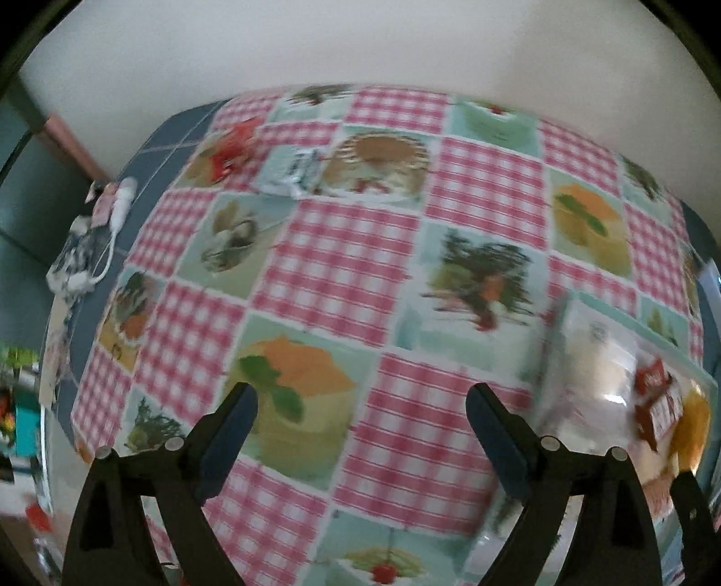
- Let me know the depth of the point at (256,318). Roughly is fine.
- It's about 22 centimeters away.
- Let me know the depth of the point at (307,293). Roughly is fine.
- It's about 23 centimeters away.
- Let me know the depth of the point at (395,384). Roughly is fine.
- It's about 19 centimeters away.
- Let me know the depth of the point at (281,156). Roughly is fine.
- It's about 26 centimeters away.
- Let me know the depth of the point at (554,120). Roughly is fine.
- It's about 26 centimeters away.
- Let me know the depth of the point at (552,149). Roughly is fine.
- It's about 24 centimeters away.
